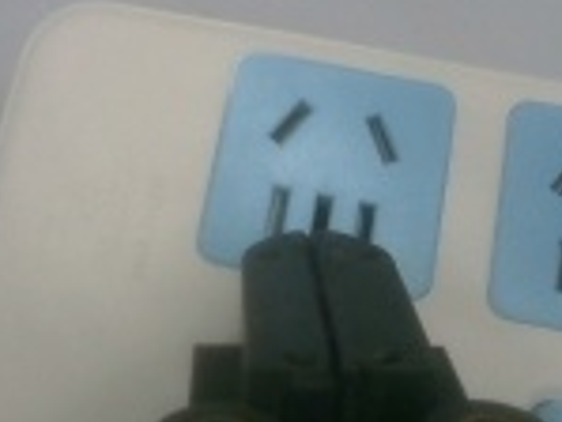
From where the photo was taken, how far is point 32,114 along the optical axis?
0.124 m

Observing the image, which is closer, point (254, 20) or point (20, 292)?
point (20, 292)

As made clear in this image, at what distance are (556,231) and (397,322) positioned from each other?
5.1 centimetres

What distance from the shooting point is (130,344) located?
4.52 inches

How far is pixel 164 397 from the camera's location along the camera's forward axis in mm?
113

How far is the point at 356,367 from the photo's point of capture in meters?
0.076

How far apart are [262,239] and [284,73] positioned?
0.027m

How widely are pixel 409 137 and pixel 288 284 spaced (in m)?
0.046

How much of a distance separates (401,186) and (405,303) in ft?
0.135

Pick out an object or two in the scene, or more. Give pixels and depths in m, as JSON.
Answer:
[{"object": "power strip", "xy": [84, 303], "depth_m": 0.116}]

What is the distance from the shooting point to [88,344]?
114 millimetres

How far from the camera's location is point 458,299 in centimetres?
12.0

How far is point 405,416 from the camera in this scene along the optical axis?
0.252 feet

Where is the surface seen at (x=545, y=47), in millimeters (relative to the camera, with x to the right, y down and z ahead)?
(52, -33, 168)

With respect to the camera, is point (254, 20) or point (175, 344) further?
point (254, 20)

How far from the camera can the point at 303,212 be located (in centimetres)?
12.2

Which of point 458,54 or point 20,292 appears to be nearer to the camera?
point 20,292

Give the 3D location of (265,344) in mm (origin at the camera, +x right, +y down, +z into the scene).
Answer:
(-2, 13, 79)
